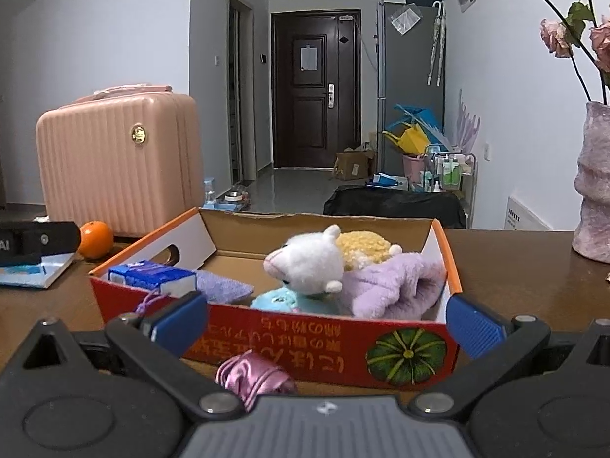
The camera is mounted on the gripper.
1. If this photo were mirrored left-to-right, would the yellow plush at pixel 365,245 then appear to the right of the blue tissue pack?
Options: no | yes
no
2. If the blue tissue pack were pushed to the right in the image, would it end up nearer the photo's centre?
Options: no | yes
yes
